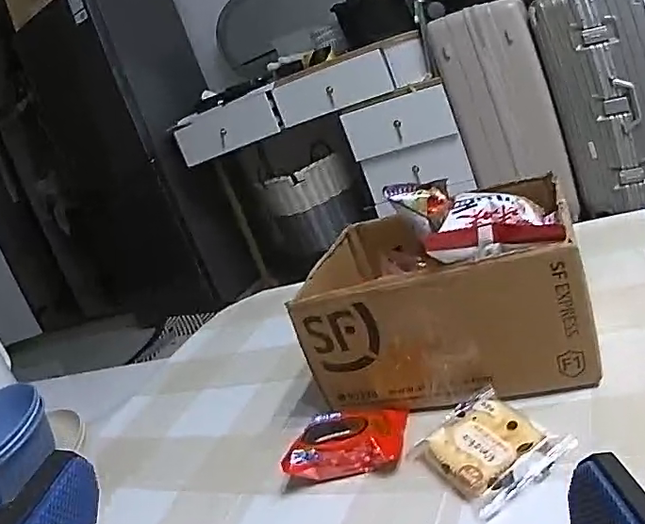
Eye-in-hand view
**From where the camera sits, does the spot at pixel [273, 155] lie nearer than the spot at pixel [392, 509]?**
no

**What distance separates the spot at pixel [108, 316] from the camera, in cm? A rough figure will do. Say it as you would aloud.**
two hundred eighty-nine centimetres

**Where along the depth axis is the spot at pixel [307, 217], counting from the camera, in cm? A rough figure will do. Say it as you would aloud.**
two hundred fifteen centimetres

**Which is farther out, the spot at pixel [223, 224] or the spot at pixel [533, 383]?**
the spot at pixel [223, 224]

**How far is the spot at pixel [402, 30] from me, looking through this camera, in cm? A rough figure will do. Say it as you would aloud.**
one hundred eighty-three centimetres

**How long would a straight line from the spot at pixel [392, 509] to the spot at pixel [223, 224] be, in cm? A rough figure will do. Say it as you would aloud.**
two hundred twenty centimetres

